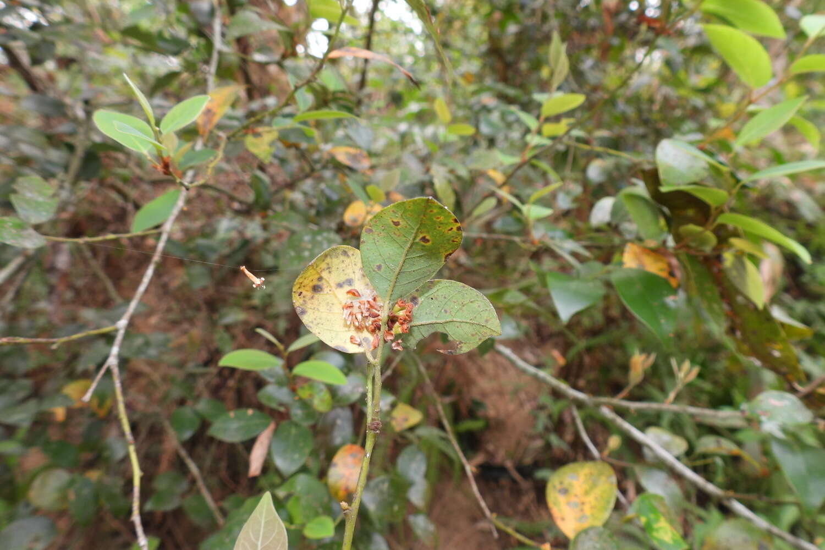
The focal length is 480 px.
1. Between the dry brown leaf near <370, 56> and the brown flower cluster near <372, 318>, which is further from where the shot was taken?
the dry brown leaf
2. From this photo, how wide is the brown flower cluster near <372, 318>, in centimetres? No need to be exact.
3 cm
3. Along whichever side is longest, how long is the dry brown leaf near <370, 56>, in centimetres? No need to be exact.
8 cm
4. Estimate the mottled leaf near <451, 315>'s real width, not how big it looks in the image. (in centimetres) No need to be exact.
4 cm
